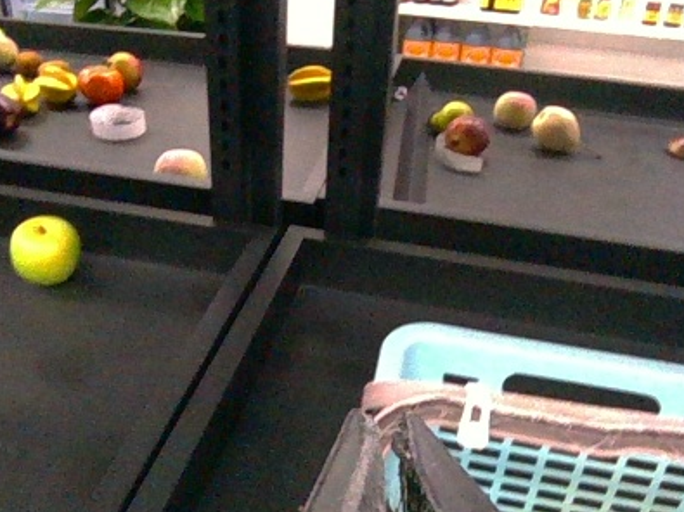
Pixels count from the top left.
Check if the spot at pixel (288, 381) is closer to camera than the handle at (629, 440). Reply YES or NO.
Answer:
NO
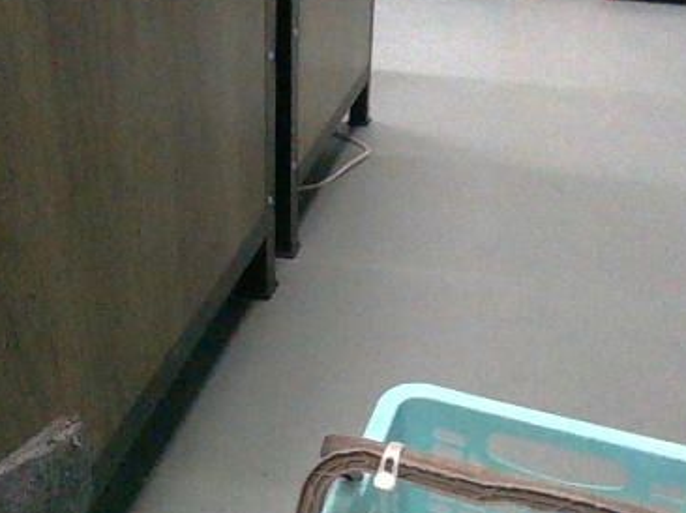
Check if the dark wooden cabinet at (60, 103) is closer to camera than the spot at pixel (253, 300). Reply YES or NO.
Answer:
YES
